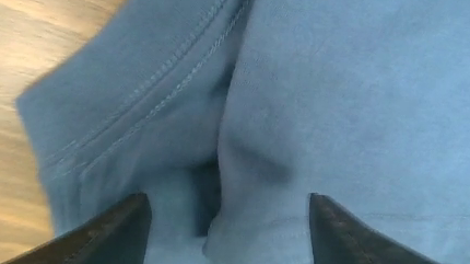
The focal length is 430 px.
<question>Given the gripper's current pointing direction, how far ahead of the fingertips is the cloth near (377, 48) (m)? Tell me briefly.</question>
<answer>About 0.043 m along the axis.</answer>
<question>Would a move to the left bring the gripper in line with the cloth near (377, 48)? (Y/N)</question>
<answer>N</answer>
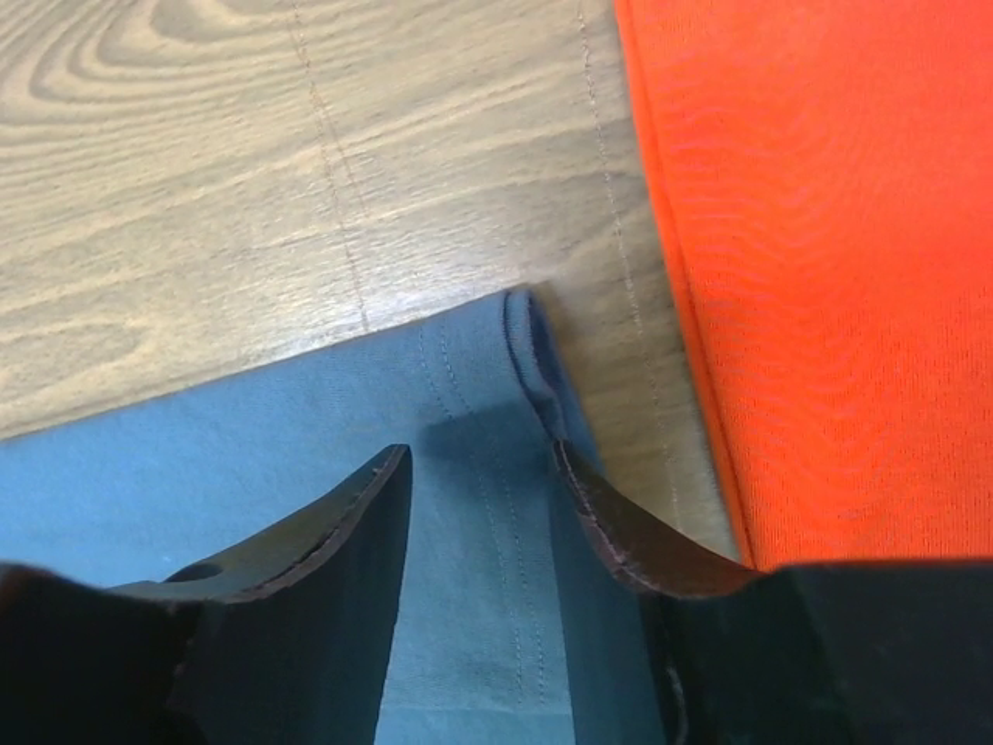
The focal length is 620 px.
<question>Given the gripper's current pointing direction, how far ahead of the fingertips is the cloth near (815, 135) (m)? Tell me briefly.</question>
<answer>About 0.029 m along the axis.</answer>
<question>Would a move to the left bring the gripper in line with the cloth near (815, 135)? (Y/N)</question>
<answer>N</answer>
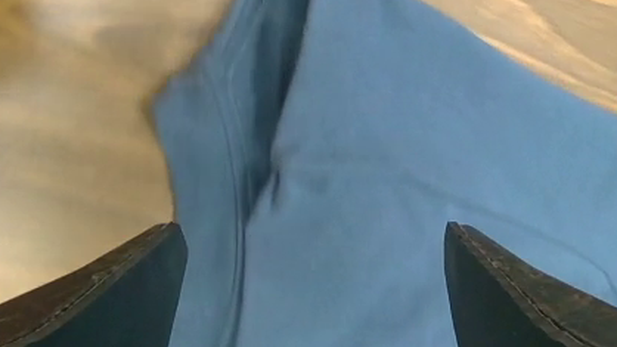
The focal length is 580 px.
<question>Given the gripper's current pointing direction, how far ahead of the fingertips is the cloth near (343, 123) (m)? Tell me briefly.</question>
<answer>About 0.087 m along the axis.</answer>
